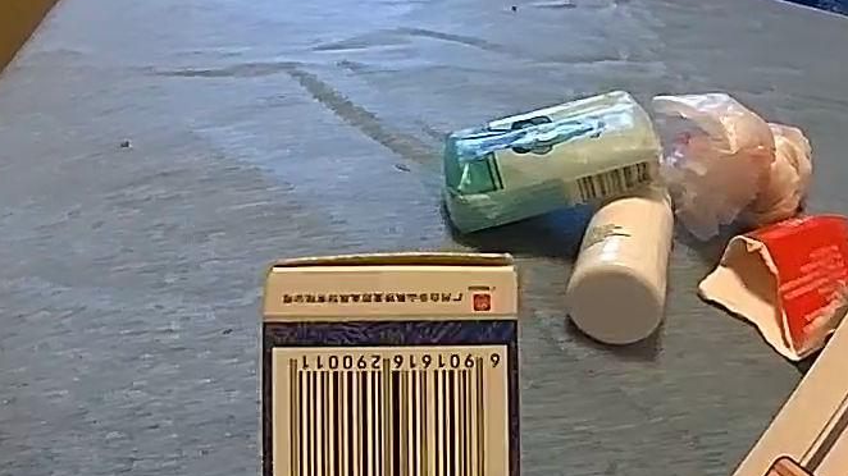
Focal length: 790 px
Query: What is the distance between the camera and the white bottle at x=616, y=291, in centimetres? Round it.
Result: 23 centimetres
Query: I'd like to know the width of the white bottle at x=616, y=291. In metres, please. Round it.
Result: 0.03 metres
